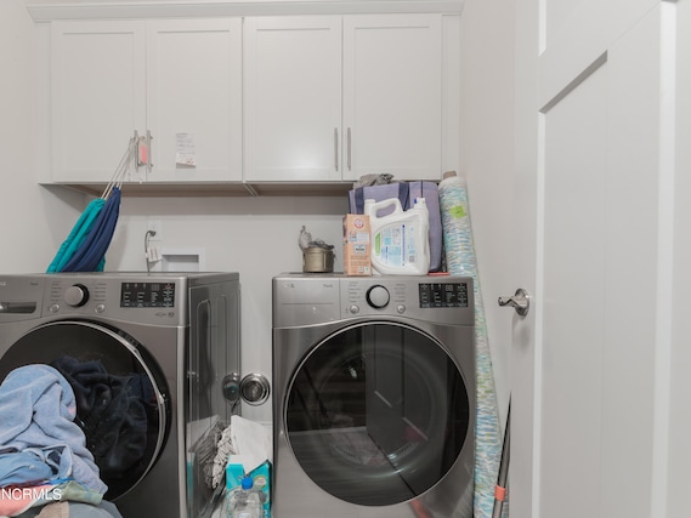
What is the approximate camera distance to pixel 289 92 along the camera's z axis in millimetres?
1511

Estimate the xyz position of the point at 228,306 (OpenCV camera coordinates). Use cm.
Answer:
(-53, 22, 156)

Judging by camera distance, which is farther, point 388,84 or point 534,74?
point 388,84

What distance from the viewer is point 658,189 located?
472 millimetres

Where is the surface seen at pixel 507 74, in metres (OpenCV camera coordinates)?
(0.53, -0.60, 1.14)

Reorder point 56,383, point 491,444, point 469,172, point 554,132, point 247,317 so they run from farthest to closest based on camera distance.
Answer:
1. point 247,317
2. point 469,172
3. point 491,444
4. point 56,383
5. point 554,132

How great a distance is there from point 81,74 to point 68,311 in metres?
1.09

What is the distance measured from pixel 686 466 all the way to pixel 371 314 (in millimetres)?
813

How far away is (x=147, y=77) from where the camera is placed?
1.50 m

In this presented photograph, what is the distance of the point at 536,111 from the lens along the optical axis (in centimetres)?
79

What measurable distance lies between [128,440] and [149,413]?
98 millimetres

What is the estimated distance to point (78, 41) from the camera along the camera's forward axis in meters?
1.51

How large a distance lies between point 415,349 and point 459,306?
0.70 ft

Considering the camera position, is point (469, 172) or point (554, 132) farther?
point (469, 172)

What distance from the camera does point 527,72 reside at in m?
0.84

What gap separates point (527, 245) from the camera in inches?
32.2

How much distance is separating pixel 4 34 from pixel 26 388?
56.9 inches

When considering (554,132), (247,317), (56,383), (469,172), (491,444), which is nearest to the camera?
(554,132)

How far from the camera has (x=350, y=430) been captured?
3.81 feet

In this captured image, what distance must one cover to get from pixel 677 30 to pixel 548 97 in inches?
11.4

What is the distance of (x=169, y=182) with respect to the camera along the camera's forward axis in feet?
5.02

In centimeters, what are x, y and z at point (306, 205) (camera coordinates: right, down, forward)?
(-21, -28, 182)

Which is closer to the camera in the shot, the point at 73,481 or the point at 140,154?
the point at 73,481
